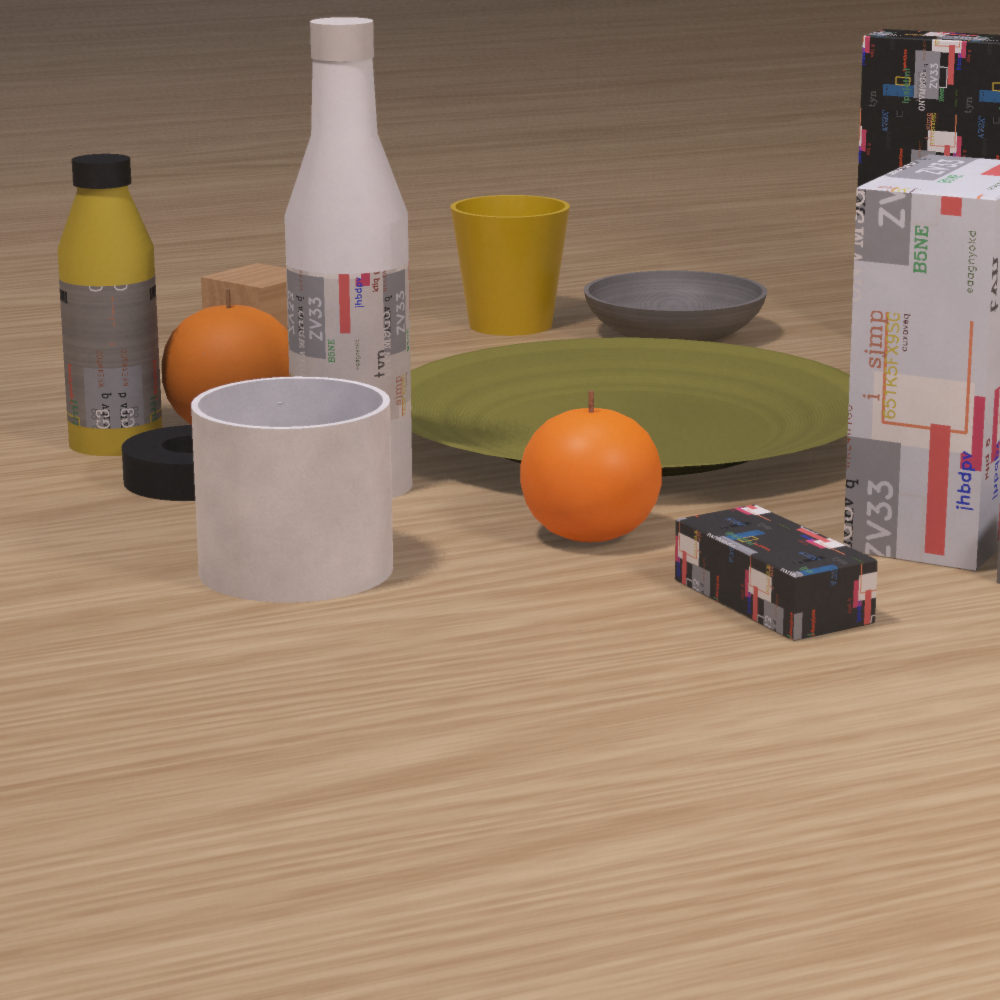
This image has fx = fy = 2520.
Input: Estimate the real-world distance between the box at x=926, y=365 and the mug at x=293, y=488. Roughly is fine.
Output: 29 cm
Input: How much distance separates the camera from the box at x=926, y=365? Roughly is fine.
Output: 112 cm
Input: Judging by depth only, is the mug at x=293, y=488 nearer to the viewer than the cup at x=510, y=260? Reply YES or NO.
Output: YES
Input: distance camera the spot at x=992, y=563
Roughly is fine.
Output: 115 cm
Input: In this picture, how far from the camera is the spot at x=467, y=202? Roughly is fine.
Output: 159 cm
